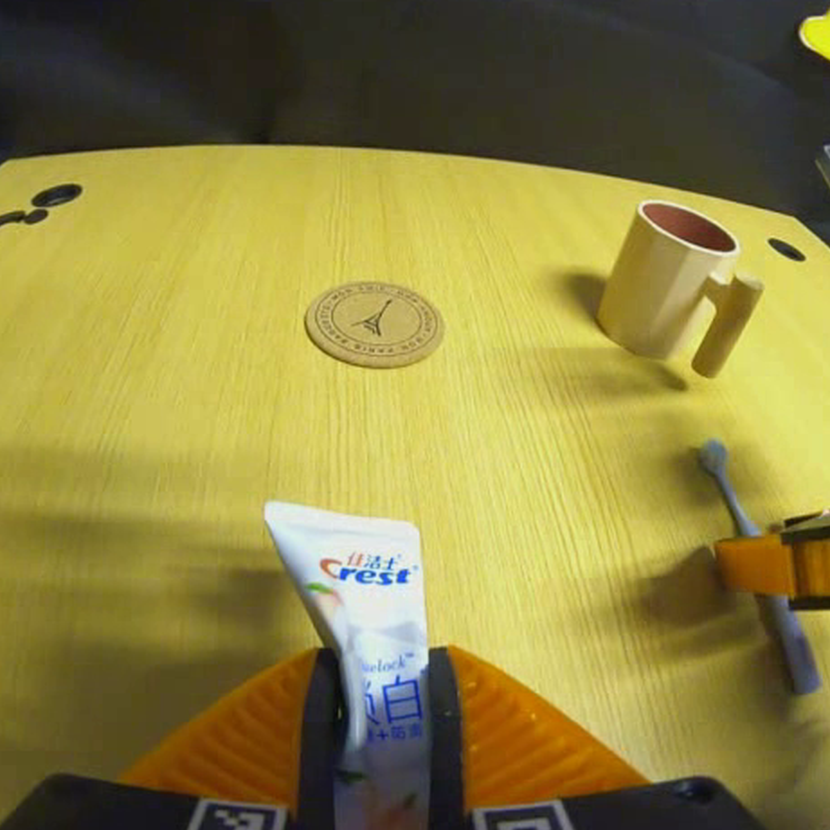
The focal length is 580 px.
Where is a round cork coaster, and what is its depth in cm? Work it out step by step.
Location: (373, 324)
Opposite edges: (305, 324), (443, 324)
Size in pixels = 443 - 305 = 138 px
Physical size ≈ 9.4 cm
Depth = focal length × physical size / size in pixels = 580 × 9.4 / 138 = 39.5 cm
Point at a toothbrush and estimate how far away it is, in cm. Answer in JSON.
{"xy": [794, 654], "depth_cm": 22.0}
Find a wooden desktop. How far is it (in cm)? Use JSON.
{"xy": [49, 463], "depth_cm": 26.6}
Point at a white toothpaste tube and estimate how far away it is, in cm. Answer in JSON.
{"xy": [373, 607], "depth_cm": 13.4}
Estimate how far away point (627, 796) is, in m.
0.06
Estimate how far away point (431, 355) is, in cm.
36.6
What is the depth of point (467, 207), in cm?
53.1
